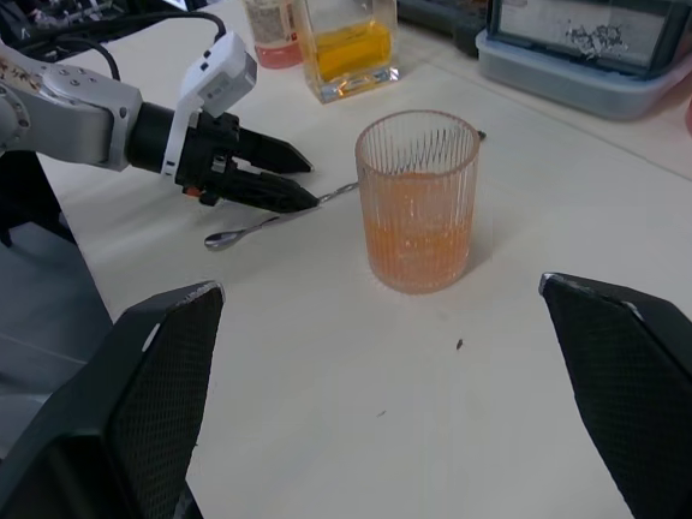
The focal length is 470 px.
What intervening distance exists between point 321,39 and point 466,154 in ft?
0.79

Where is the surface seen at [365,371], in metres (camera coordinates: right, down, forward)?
(0.011, 0.064, 0.270)

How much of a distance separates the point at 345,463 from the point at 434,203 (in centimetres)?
14.1

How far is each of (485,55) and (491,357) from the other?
322mm

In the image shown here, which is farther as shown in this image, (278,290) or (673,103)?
(673,103)

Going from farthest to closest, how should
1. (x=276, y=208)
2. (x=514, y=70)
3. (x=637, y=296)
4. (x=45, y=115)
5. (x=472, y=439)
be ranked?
1. (x=514, y=70)
2. (x=276, y=208)
3. (x=45, y=115)
4. (x=472, y=439)
5. (x=637, y=296)

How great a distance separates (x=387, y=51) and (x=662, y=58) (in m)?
0.23

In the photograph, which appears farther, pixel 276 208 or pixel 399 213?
pixel 276 208

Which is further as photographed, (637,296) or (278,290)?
(278,290)

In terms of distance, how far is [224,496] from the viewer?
23.0 cm

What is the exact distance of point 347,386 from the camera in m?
0.27

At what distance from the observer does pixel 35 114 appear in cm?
29.2

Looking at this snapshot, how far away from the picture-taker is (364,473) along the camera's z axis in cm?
23.2

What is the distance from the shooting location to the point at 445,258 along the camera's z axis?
286 mm

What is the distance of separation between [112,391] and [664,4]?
443 millimetres

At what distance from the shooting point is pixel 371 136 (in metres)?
0.28

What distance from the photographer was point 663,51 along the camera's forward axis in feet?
1.20

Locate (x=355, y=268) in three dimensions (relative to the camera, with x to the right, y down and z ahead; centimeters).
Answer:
(0.6, 0.6, 32.5)

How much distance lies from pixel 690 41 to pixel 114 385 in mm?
466

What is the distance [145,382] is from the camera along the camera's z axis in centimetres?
6.4

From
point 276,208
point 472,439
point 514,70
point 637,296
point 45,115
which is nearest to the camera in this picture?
point 637,296

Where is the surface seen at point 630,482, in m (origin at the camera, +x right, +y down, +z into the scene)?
(0.046, 0.036, 0.076)

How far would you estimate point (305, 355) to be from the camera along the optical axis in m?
0.28
